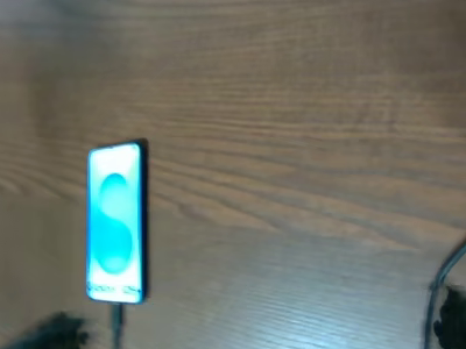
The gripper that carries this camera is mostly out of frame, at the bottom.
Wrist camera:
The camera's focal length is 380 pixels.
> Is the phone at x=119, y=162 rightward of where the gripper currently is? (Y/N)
N
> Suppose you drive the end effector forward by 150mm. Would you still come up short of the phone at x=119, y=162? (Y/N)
Y
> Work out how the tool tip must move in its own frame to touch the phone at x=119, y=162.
128mm left, 57mm down and 292mm forward
